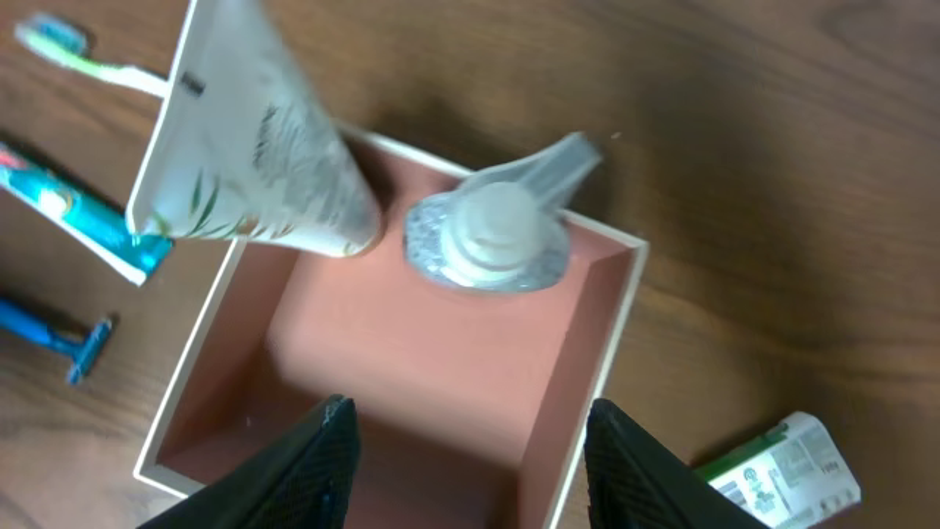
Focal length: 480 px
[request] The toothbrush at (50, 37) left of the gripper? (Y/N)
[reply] Y
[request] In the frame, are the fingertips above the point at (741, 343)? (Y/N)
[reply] N
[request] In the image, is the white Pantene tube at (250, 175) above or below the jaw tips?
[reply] above
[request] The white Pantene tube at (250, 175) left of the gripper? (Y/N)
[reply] Y
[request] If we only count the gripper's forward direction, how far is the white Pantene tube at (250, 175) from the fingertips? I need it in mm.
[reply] 75
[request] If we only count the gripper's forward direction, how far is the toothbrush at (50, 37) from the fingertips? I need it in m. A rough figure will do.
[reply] 0.28
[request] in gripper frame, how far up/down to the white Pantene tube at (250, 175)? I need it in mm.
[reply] up 34
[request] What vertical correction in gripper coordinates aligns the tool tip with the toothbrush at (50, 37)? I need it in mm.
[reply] up 77
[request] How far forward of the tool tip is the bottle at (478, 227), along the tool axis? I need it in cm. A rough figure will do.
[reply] 7
